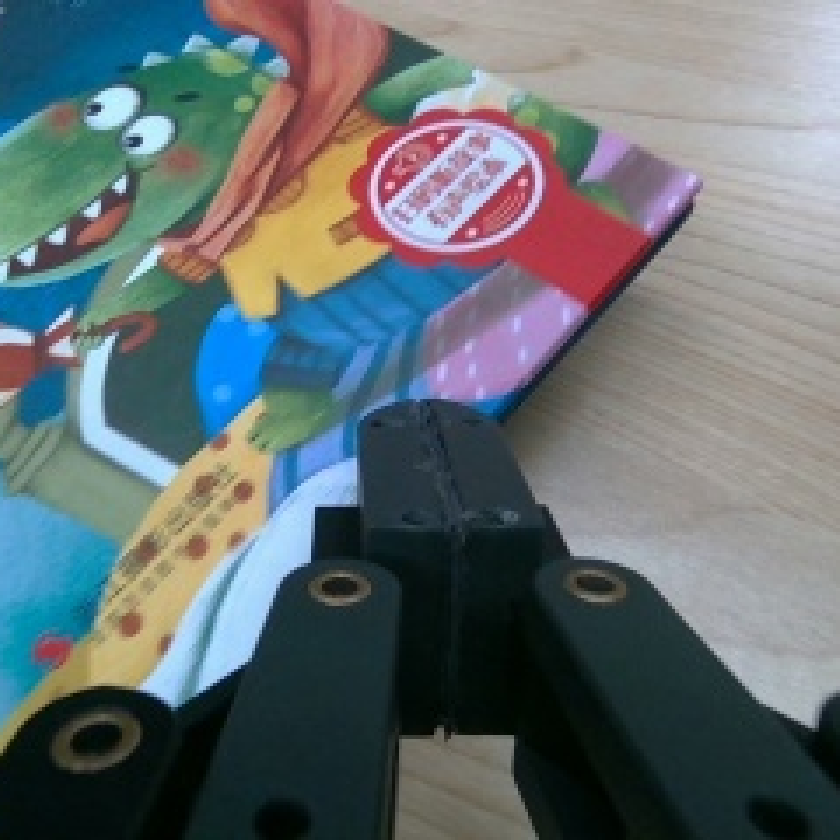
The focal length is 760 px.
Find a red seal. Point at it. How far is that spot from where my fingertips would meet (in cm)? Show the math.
Where the fingertips would meet: pixel (419, 463), depth: about 11.2 cm
Red seal: pixel (467, 197), depth: about 13.9 cm
Forward = object depth - fingertip depth = 13.9 - 11.2 = 2.7 cm
Right of the fingertips: about 1.1 cm
Down from the fingertips: about -4.7 cm
Total distance = sqrt(forward^2 + right^2 + down^2) = sqrt(2.7^2 + 1.1^2 + (-4.7)^2) = 5.5 cm
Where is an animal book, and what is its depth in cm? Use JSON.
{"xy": [54, 246], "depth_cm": 15.0}
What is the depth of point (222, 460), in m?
0.11
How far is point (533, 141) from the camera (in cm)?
14.5
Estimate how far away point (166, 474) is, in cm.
11.2
